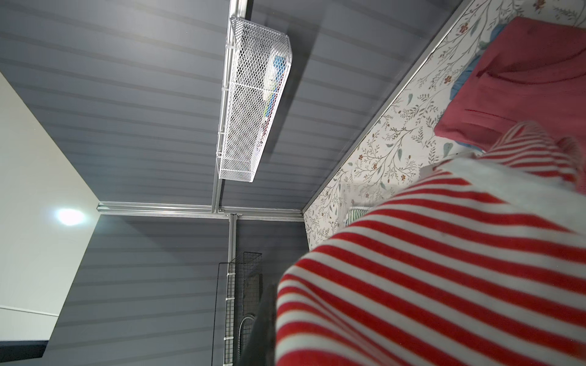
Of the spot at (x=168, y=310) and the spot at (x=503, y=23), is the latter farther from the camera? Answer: Nope
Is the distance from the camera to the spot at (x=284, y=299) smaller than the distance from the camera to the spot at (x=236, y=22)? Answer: Yep
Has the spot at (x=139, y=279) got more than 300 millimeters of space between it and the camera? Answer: Yep
